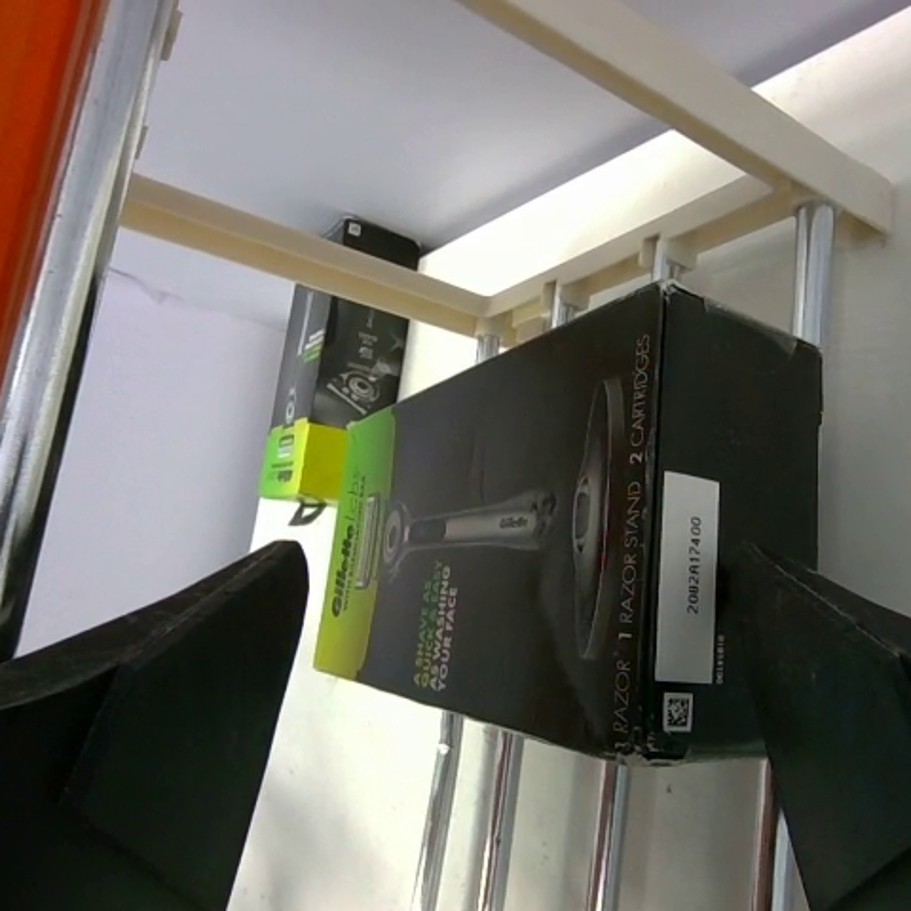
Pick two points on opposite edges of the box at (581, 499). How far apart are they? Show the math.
True size ≈ 10.2 cm
Endpoints: (514, 730), (643, 289)
Size in pixels = √((643 − 514)² + (730 − 289)²) = 459 px
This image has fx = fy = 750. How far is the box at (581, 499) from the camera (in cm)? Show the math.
Distance = focal length × true size / size in pixels = 750 × 10.2 / 459 = 16.7 cm
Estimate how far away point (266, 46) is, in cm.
30.4
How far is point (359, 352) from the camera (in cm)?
46.9
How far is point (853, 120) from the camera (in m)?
0.226
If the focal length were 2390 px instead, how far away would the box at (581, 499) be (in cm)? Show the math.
Distance = focal length × true size / size in pixels = 2390 × 10.2 / 459 = 53.1 cm
